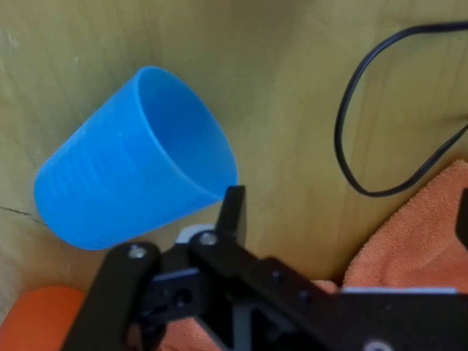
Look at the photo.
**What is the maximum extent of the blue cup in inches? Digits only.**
3.9

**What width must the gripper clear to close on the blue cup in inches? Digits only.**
2.5

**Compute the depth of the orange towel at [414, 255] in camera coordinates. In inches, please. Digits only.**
12.1

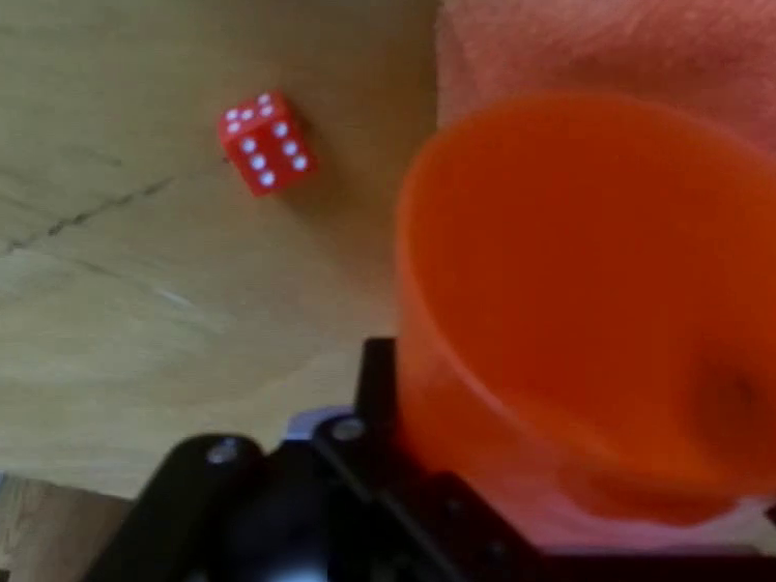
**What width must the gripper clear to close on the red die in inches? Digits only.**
0.6

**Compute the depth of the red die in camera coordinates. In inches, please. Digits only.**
5.9

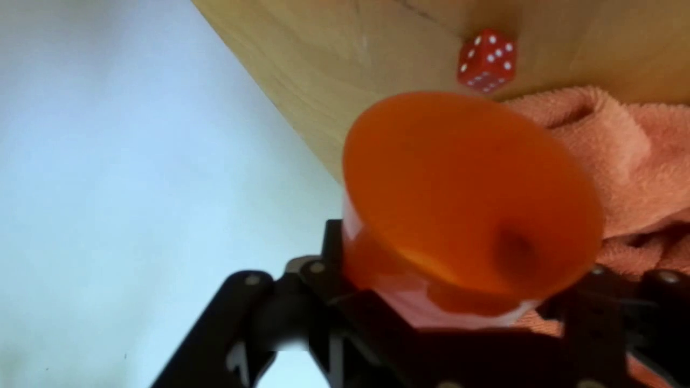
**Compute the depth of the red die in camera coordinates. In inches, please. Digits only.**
5.5

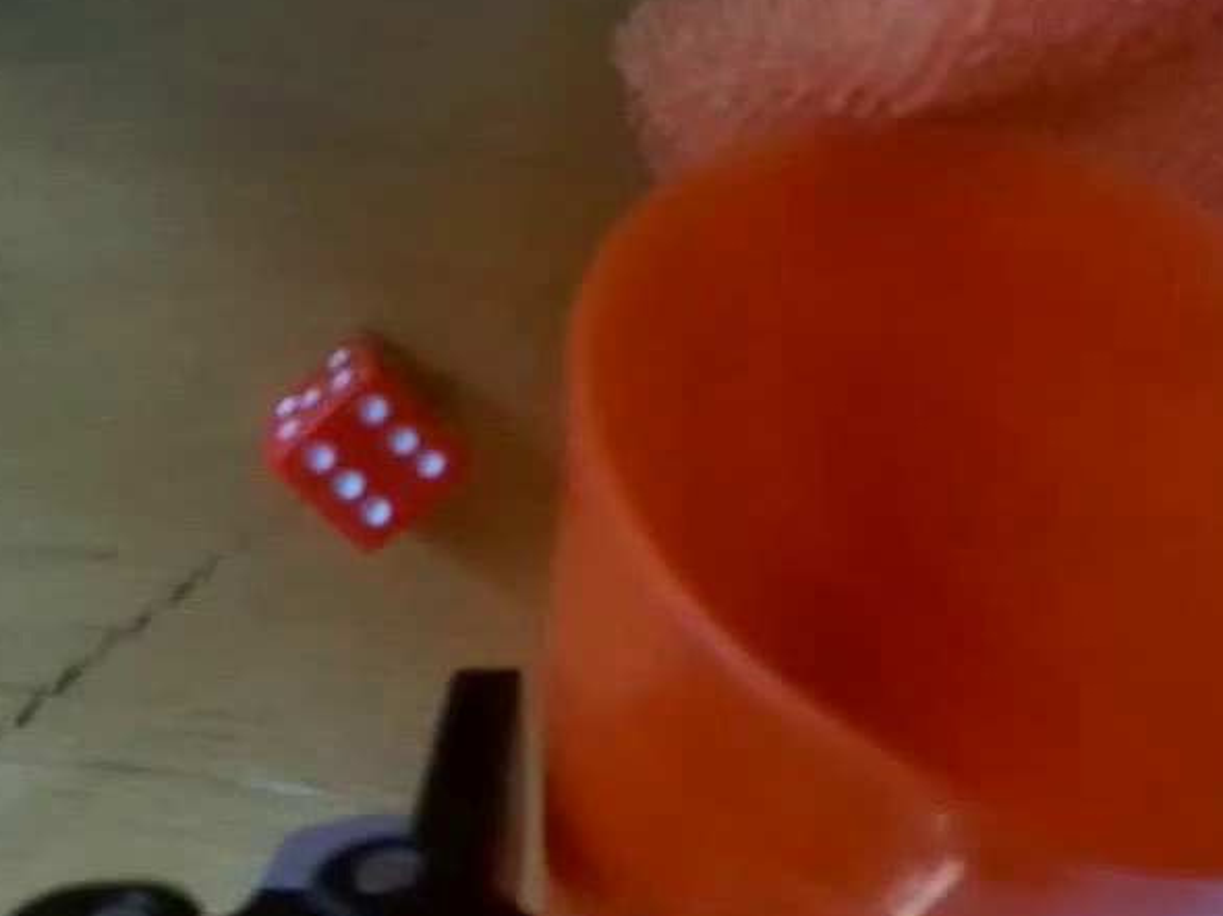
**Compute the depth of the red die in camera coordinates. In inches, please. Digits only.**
5.9

